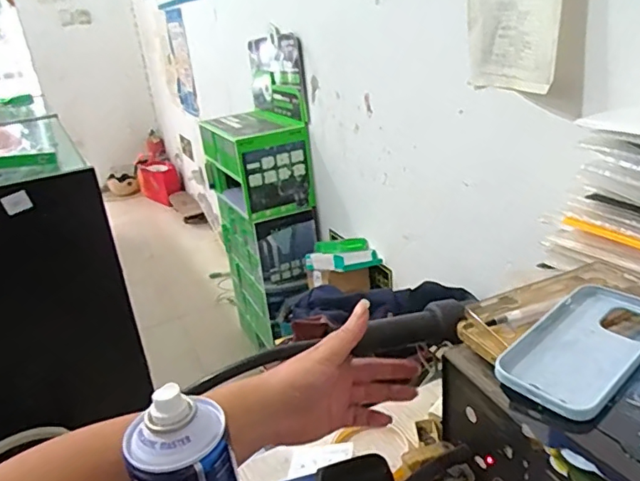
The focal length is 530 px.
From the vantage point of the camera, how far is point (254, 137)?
62.08 inches

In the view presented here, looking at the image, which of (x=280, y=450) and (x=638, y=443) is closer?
(x=638, y=443)

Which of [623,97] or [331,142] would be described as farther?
[331,142]

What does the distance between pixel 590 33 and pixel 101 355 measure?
4.847ft

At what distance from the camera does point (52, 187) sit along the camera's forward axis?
47.13 inches

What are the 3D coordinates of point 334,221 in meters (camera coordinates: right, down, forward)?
(0.044, -0.059, 1.622)

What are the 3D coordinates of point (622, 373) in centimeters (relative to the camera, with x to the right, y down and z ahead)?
(21.5, 9.4, 37.2)

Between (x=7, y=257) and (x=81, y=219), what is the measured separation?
0.183m

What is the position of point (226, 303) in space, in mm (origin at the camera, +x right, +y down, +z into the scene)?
(-439, 295, 2493)

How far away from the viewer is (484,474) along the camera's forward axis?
18.90 inches

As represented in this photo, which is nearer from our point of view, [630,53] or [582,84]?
[630,53]

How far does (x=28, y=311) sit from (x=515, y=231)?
1206 millimetres

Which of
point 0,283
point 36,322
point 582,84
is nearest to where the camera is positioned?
point 582,84

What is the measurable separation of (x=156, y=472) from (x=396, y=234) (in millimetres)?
1047

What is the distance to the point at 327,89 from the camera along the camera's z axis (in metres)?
1.458

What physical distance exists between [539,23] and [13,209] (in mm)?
1091

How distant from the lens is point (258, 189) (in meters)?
1.654

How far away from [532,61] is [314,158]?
92.8 centimetres

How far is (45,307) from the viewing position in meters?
1.403

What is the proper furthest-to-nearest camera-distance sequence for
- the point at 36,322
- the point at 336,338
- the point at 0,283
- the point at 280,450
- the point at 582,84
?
the point at 36,322, the point at 0,283, the point at 582,84, the point at 280,450, the point at 336,338

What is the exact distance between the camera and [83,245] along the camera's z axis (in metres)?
1.357

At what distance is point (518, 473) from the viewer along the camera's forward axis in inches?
16.76

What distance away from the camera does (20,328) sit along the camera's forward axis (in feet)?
4.566
